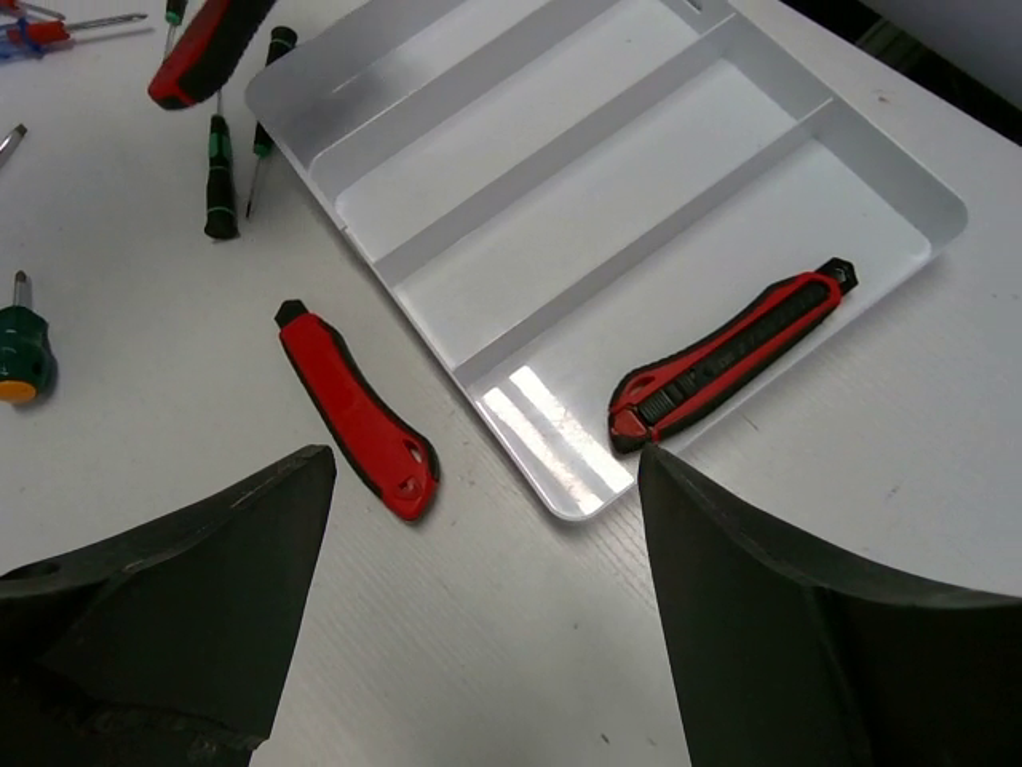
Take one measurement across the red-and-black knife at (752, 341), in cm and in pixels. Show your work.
Real span ≈ 15.6 cm
Opposite edges: (610, 430), (856, 277)
Span in the image = sqrt((856 - 610)^2 + (430 - 277)^2) = 290 px
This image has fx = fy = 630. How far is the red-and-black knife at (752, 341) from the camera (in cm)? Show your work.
Distance from the camera = focal length * real span / span in the image = 630 * 15.6 / 290 = 33.9 cm
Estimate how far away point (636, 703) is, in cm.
29.8
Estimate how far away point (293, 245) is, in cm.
40.1
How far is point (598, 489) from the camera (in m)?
0.328
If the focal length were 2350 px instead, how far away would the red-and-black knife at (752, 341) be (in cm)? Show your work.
Distance from the camera = focal length * real span / span in the image = 2350 * 15.6 / 290 = 126.4 cm
